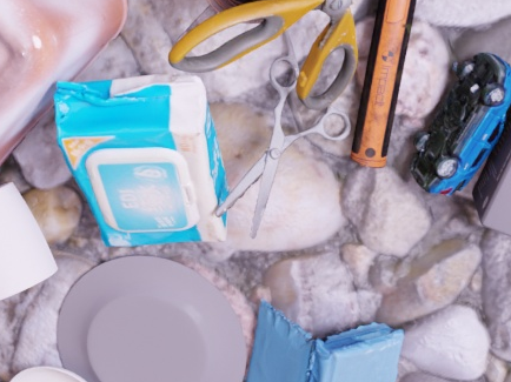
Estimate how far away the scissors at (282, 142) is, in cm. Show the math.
Edge pixels: (286, 35), (216, 217)
Real span parallel to the image plane: about 15.8 cm
Span in the image = sqrt((286 - 216)^2 + (217 - 35)^2) = 195 px
Focal length: about 1080 px
Distance = focal length * real span / span in the image = 1080 * 15.8 / 195 = 87.5 cm
